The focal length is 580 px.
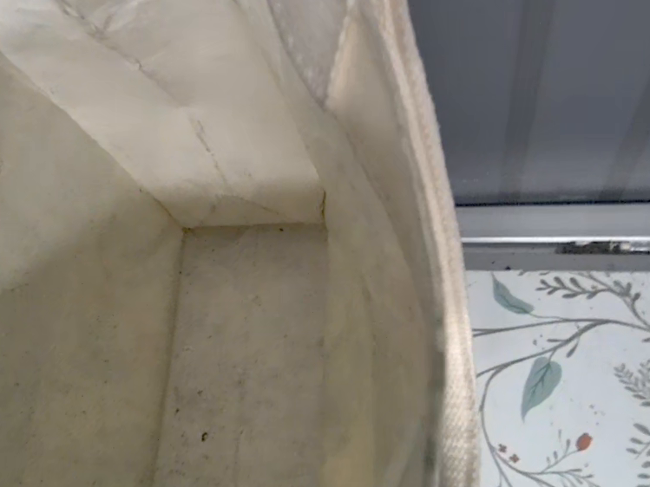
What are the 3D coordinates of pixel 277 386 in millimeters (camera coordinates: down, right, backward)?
(80, -29, -340)

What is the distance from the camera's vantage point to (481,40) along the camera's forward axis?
0.26 meters

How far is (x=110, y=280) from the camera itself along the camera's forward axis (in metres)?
0.31

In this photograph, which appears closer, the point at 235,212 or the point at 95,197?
the point at 95,197

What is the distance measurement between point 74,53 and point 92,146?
0.07m

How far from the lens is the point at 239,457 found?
1.074 feet

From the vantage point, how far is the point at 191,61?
23.6 centimetres

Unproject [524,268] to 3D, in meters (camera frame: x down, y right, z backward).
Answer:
(0.014, 0.111, -0.339)

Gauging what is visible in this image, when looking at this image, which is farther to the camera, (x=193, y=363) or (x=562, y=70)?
(x=193, y=363)

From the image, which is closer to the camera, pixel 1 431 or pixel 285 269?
pixel 1 431

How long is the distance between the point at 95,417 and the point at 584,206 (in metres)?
0.30

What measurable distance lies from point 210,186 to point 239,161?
33mm

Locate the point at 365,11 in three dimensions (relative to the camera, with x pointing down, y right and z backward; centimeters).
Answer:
(-4.2, 0.8, -11.9)

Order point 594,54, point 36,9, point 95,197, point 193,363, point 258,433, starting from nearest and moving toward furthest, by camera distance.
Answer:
point 36,9 → point 594,54 → point 95,197 → point 258,433 → point 193,363

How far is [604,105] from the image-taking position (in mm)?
290

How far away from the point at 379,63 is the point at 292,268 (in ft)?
0.84

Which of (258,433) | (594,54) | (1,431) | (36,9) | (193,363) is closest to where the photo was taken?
(36,9)

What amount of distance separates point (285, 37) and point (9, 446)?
20.5cm

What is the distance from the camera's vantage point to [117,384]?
0.31 meters

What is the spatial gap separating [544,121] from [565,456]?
15.7 cm

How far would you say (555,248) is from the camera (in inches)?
13.55

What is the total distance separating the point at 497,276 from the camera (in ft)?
1.11

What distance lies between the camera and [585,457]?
11.55 inches
